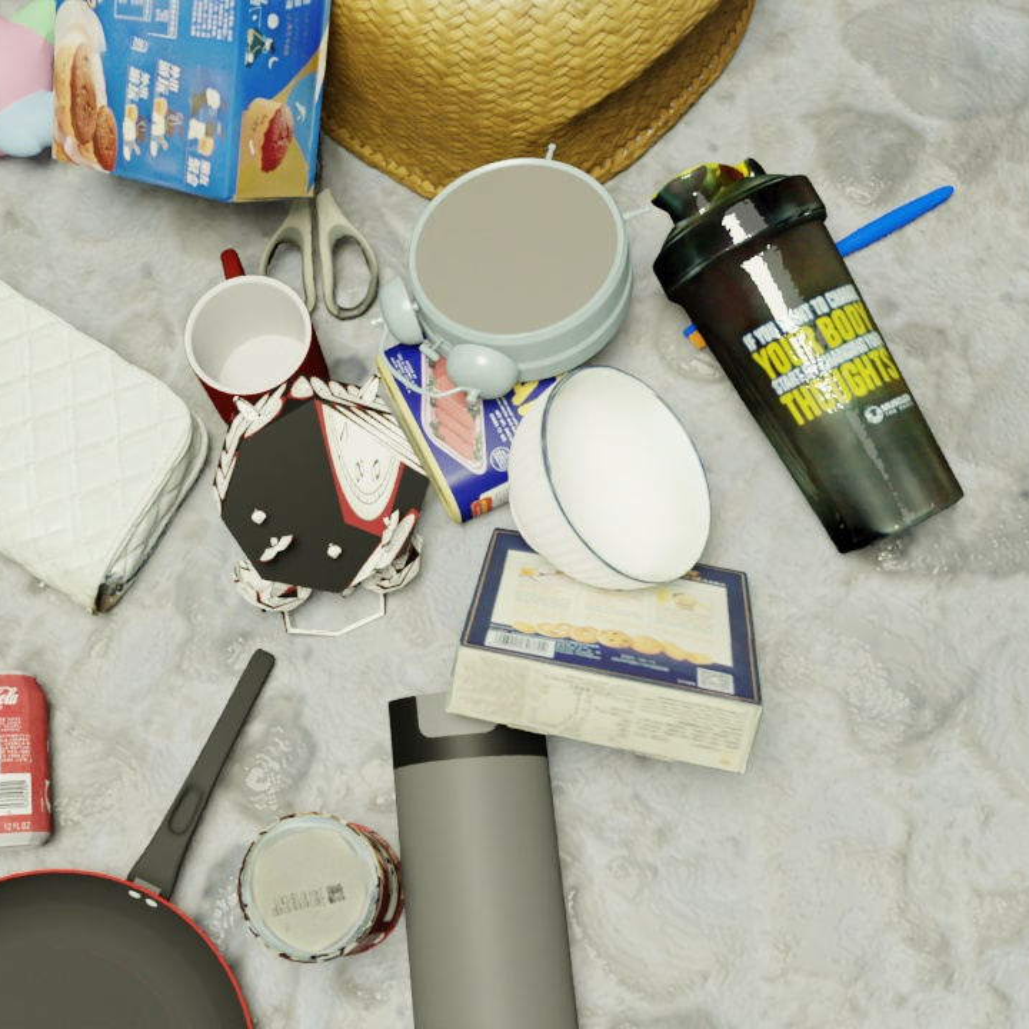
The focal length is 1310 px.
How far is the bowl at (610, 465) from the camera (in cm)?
68.5
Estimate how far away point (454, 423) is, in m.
0.732
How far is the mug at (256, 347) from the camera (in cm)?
77.6
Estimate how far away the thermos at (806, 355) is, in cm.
71.9
